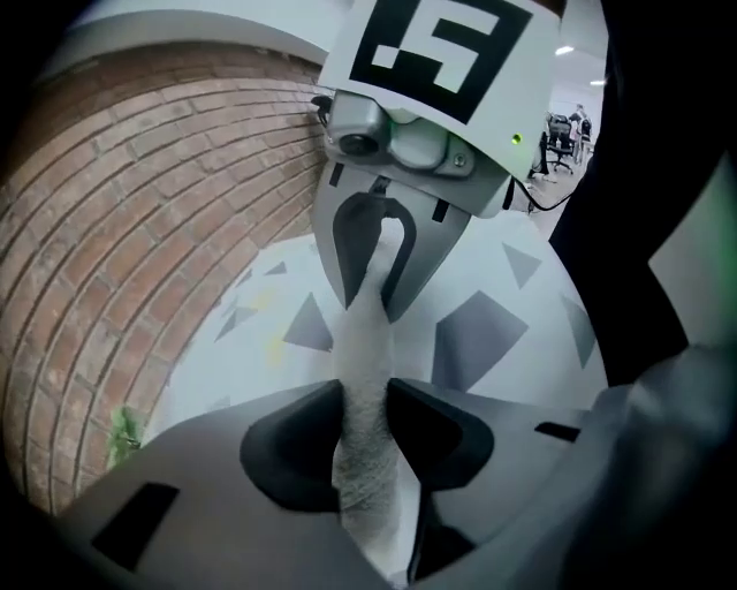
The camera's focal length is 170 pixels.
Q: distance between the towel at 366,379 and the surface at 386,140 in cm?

12.6

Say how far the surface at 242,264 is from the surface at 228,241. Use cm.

6.8

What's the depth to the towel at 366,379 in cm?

9.8

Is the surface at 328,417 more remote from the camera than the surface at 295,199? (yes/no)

No.

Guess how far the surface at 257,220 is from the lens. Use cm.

42.1

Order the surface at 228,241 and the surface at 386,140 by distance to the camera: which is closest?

surface at 386,140

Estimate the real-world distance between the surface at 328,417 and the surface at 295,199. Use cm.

65.0

